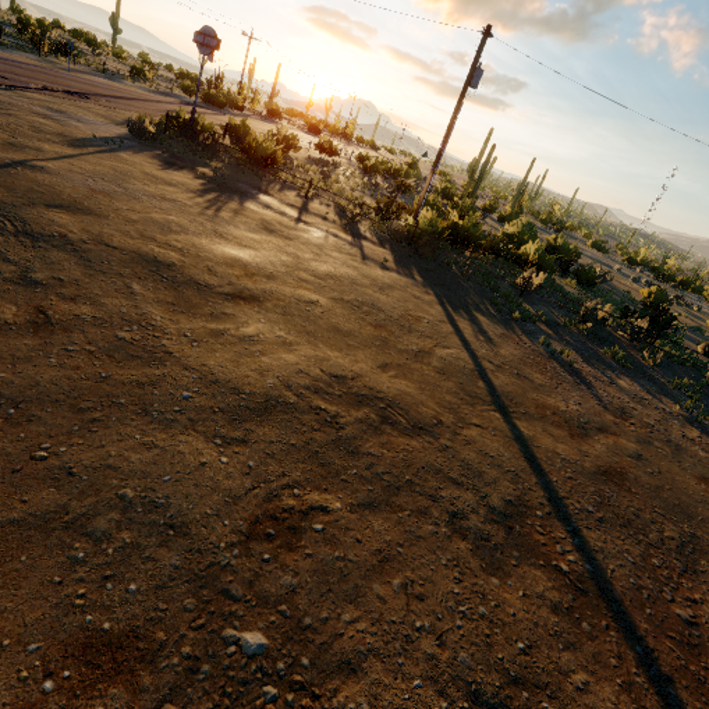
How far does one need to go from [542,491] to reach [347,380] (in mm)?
3254

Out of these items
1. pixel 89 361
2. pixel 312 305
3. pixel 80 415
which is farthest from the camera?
pixel 312 305

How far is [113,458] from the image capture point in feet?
14.5

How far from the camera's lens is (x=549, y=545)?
538 cm

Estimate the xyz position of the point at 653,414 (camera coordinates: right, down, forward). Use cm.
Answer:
(752, 148, 1085)

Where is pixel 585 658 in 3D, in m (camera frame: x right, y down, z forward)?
(2.20, 2.85, 4.25)

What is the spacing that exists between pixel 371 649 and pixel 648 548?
4561 mm

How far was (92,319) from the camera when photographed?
624 cm

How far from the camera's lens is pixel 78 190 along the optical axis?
10.0 metres

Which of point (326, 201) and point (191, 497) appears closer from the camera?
point (191, 497)

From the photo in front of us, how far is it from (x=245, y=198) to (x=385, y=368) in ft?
33.0

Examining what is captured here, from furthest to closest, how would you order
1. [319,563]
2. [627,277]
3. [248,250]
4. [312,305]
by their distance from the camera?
1. [627,277]
2. [248,250]
3. [312,305]
4. [319,563]

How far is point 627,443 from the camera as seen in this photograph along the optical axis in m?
8.79

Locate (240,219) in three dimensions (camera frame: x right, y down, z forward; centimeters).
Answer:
(-318, -384, 1255)

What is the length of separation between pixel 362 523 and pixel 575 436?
5363 millimetres

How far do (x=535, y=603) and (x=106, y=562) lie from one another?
3.99 meters

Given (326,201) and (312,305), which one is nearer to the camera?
(312,305)

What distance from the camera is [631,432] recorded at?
30.7ft

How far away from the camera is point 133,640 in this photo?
3243mm

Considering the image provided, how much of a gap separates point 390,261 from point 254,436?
35.3 feet

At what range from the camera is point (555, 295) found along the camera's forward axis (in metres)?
20.2

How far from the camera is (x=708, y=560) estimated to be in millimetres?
6256
